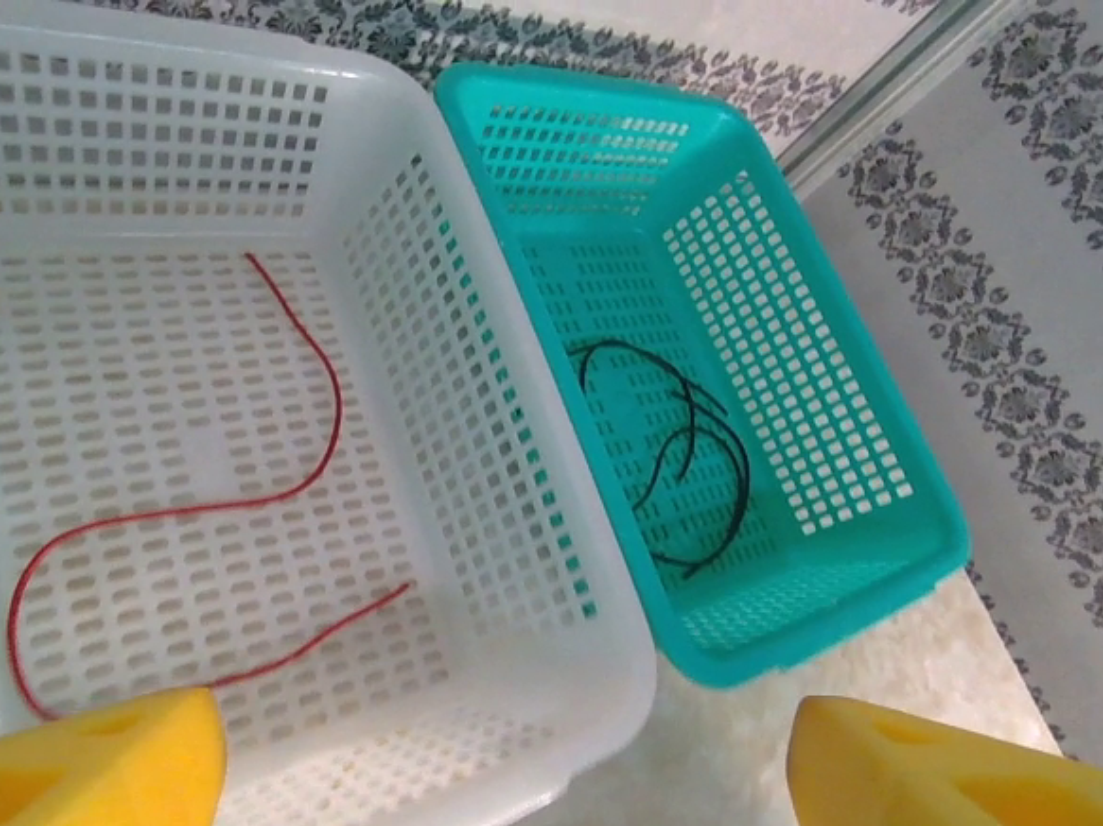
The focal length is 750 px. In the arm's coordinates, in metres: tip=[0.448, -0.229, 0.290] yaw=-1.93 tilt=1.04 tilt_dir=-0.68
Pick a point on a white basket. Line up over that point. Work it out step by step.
White basket: pixel (466, 378)
Where the gripper would land: (192, 823)
Error right in the image: about 0.079 m
Error up in the image: about 0.196 m
Image right, in the arm's axes = (cos(yaw), sin(yaw)) = (cos(-1.93), sin(-1.93)) = (-0.352, -0.936)
Image up, in the arm's axes = (-sin(yaw), cos(yaw)) = (0.936, -0.352)
Move = error right * image right + error up * image up = 0.079 * (-0.352, -0.936) + 0.196 * (0.936, -0.352) = (0.156, -0.143) m
Target = tip + move = (0.448, -0.229) + (0.156, -0.143) = (0.604, -0.372) m
Length of the move = sqrt(0.156^2 + (-0.143)^2) = 0.212 m
Already lined up (within 0.02 m)? 0.212 >= 0.02, so no
